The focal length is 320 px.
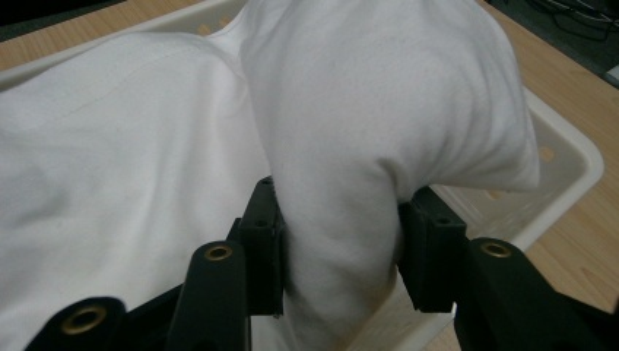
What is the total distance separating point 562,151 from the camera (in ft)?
0.523

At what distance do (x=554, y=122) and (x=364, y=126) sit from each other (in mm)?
150

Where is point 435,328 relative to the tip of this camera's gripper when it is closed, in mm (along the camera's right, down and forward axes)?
(37, 46, 0)

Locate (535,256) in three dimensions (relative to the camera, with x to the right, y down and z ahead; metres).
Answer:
(0.156, 0.055, 0.216)

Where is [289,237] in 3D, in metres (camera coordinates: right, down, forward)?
(-0.005, 0.015, 0.079)

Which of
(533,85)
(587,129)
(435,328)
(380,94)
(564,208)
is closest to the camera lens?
(380,94)

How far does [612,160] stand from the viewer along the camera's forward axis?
258 mm

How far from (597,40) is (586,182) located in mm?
1790

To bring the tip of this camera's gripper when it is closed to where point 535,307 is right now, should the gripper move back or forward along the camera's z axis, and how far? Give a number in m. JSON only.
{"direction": "back", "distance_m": 0.061}

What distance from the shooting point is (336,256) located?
0.078 m

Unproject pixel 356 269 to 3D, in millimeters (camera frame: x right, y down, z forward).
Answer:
(12, 24, 80)

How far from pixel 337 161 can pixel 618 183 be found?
0.976 feet

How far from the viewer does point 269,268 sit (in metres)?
0.075

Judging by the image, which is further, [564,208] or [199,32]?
[199,32]

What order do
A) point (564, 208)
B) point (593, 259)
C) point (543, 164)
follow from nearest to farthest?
1. point (564, 208)
2. point (543, 164)
3. point (593, 259)

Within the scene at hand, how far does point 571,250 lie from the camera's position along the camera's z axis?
0.719ft

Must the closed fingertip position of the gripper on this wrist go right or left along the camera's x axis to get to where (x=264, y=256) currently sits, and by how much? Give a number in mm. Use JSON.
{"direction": "left", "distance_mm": 19}

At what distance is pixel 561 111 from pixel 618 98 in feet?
0.206

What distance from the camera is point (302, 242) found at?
77 mm

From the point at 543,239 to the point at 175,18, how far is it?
0.921 ft

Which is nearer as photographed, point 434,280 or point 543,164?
point 434,280

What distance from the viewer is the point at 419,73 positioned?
6.5 centimetres

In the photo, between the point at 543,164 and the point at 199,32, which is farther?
the point at 199,32

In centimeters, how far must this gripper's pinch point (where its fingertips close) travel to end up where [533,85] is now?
28.4

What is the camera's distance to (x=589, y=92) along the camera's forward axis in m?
0.291

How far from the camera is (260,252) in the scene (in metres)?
0.073

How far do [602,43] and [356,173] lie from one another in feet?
6.273
